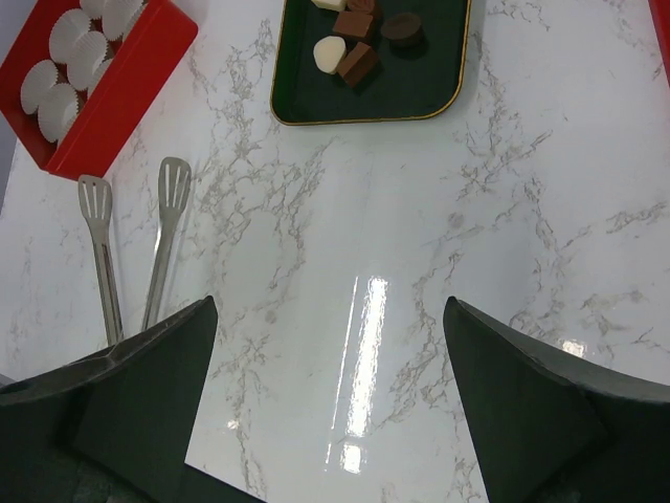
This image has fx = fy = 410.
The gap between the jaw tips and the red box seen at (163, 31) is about 44.8 cm.
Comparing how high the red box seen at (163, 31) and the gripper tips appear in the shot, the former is higher.
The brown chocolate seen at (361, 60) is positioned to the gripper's right.
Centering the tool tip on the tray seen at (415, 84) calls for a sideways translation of 7.6 cm to the right.
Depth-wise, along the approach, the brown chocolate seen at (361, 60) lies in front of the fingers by 28.5 cm.
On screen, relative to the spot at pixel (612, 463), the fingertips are higher.
